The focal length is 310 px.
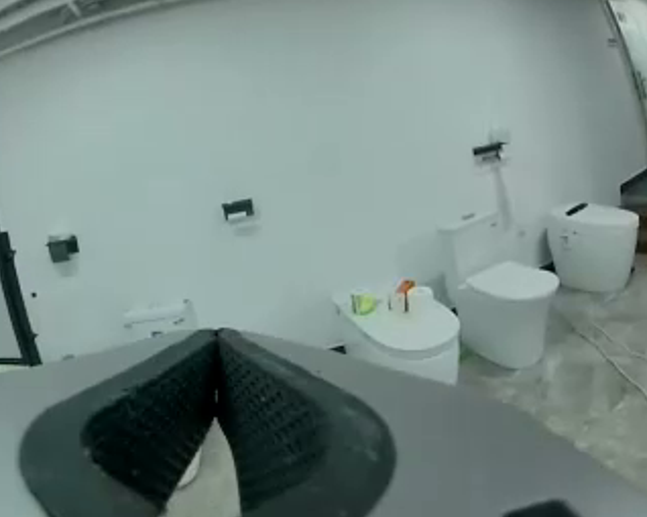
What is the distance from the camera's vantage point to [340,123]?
184.1 cm

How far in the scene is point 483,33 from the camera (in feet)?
6.722

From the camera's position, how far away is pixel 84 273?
1.575 meters

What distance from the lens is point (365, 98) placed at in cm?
185.7

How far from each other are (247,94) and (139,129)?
71.2 centimetres

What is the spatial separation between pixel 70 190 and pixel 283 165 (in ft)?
4.512

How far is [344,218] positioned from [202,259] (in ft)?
2.967

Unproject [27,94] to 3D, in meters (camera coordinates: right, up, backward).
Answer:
(-1.902, 1.008, -1.197)

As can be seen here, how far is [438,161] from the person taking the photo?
6.827ft

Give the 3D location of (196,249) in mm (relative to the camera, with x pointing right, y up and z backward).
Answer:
(-742, 33, -1745)

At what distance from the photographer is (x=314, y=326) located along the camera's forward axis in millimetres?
2051

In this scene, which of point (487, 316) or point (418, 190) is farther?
point (418, 190)

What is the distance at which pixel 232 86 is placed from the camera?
1608 mm

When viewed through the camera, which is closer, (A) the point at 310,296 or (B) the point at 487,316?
(B) the point at 487,316

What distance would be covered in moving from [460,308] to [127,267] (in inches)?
78.11

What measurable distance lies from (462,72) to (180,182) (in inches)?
84.14

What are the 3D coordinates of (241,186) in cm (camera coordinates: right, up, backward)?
(-47.2, 41.7, -174.3)

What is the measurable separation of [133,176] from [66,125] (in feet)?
1.967

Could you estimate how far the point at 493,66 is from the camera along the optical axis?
2.112 meters

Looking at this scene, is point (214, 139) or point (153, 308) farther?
point (214, 139)

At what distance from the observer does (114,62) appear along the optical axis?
134.8 centimetres
